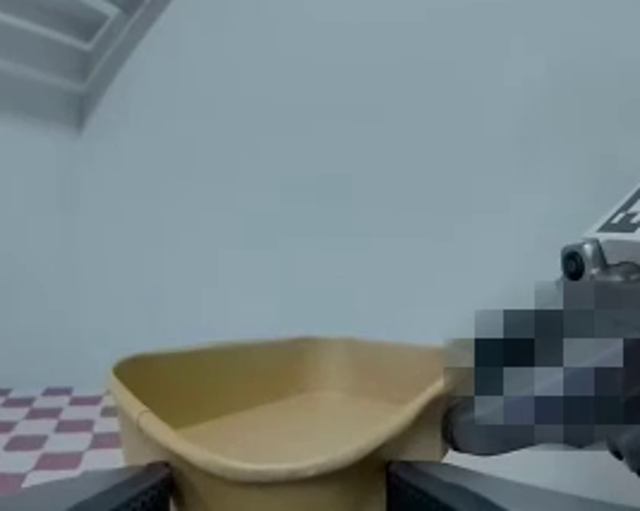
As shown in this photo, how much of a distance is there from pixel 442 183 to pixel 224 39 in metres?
0.712

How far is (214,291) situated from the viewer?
3.045ft

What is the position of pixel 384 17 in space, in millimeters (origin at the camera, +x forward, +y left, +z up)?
(754, -154, 539)

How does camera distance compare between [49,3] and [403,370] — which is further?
[49,3]

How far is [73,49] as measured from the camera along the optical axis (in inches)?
44.59

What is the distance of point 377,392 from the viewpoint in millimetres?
173

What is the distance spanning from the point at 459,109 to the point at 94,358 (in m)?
1.384

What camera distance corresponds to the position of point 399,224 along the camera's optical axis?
751mm

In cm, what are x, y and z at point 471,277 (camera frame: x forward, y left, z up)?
(69.7, -30.0, -4.0)

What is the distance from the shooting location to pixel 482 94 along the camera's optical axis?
684 mm

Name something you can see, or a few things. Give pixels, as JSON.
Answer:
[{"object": "container", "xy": [281, 459]}]

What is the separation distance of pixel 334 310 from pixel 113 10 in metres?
1.364

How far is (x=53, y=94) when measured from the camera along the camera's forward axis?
107.8 centimetres

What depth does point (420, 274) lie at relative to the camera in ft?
2.411

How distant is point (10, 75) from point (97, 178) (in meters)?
0.481

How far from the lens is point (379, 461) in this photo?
0.088 m

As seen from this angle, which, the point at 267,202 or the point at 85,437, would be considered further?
the point at 267,202

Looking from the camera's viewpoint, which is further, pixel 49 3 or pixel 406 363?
pixel 49 3
